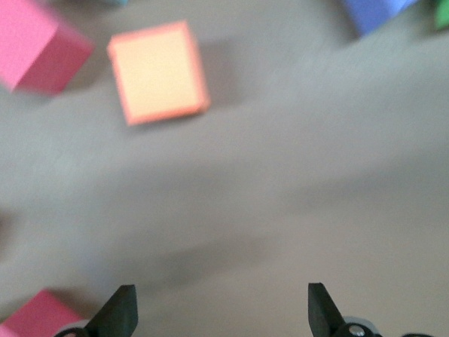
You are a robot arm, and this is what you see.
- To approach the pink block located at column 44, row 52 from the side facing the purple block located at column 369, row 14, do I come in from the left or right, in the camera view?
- Right
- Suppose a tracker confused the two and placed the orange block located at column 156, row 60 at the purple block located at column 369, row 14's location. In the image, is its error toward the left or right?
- Right
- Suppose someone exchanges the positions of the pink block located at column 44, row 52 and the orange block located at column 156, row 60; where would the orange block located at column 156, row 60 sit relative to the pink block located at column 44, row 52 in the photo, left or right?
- Left
